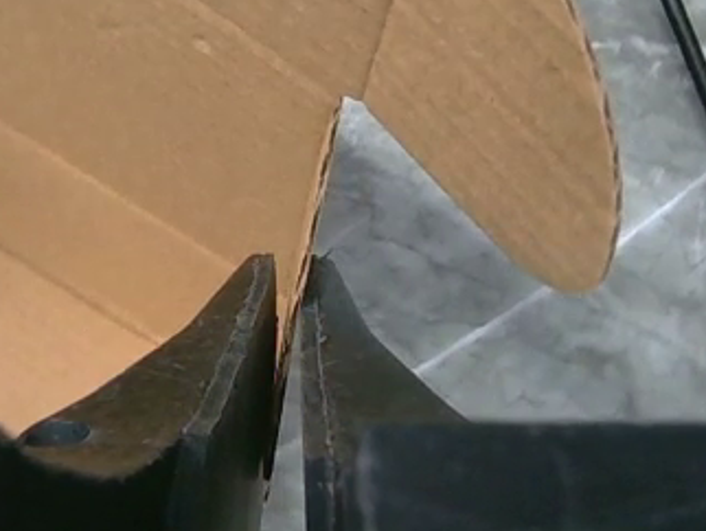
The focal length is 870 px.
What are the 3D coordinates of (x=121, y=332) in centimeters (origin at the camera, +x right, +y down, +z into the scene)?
(-6.5, 1.8, 24.2)

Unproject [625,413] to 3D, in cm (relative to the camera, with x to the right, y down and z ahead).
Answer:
(7.2, 3.9, 23.8)

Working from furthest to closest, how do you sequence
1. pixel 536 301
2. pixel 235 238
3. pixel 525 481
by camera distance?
pixel 536 301
pixel 235 238
pixel 525 481

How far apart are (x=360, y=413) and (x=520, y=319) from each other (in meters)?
0.16

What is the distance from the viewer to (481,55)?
4.54 inches

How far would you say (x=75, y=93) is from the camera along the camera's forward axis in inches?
6.84

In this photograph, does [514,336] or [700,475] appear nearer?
[700,475]

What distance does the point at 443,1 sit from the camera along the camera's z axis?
113 millimetres

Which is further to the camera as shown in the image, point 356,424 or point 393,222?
point 393,222

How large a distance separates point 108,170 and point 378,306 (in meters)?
0.09

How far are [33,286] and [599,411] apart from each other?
0.16 meters

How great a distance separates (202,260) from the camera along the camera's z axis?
0.654ft

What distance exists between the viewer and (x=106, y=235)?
0.21 metres

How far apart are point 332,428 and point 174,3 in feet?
0.29

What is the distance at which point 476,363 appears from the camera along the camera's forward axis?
0.24 metres

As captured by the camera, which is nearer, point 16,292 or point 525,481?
point 525,481

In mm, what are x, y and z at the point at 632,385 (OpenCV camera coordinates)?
(74, 31, 238)

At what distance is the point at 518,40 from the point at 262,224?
8.0 cm

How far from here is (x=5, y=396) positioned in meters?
0.24

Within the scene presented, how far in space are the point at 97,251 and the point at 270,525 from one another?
88 millimetres

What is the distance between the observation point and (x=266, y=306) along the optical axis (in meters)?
0.12

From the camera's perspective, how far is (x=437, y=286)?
240mm

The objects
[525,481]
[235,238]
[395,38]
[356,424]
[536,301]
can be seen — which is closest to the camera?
[525,481]
